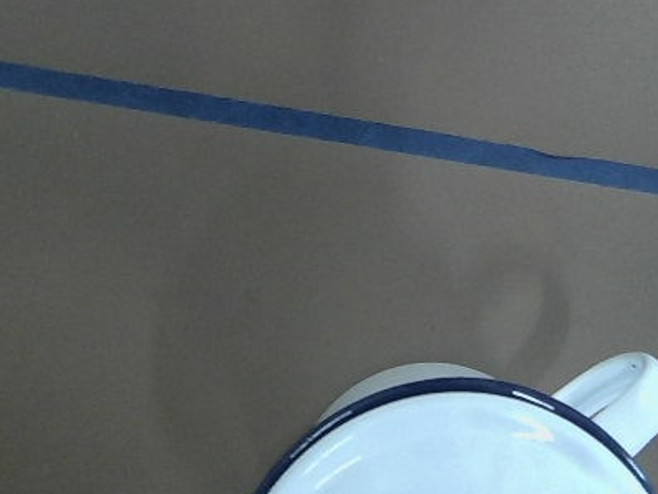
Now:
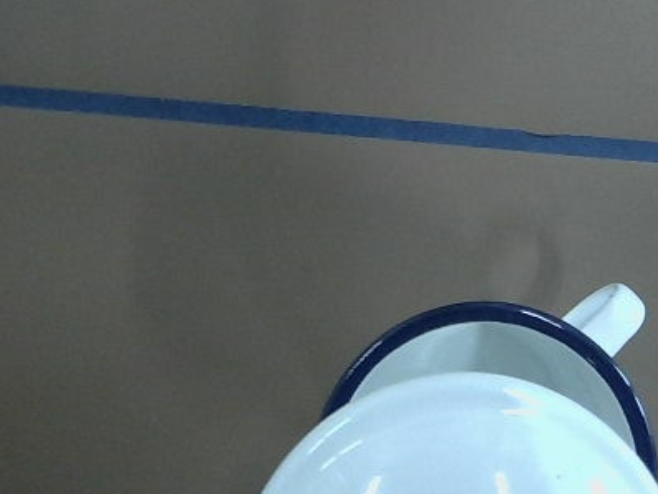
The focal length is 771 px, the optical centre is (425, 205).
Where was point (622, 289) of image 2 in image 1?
[650, 362]
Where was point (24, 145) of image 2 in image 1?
out of view
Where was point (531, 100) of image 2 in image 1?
[543, 112]
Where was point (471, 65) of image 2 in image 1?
[474, 64]
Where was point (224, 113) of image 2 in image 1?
[167, 100]
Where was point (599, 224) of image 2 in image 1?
[615, 269]
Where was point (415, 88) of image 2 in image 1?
[403, 87]
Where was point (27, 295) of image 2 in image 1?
out of view
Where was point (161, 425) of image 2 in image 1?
[57, 482]
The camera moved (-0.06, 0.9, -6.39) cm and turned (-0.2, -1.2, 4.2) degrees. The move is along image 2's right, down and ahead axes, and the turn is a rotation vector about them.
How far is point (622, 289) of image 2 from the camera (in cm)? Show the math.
In image 1: (650, 362)
Lens distortion: small
With the camera's turn undone = (650, 362) rotated by (0.2, 1.2, -4.2) degrees = (678, 343)
Shift in x = 678 - 622 = 56 px
Pixels from centre = 678 - 425 = 253 px
Depth = (focal length * move right - pixels from centre * move ahead) / shift = (771 * (-0.06) - 253 * (-6.39)) / 56 = (-46.26 - (-1616.67)) / 56 = 1570.41 / 56 = 28.0 cm
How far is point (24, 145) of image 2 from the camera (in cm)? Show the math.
In image 1: out of view, so can't triangulate
Estimated depth ≈ 34.5 cm
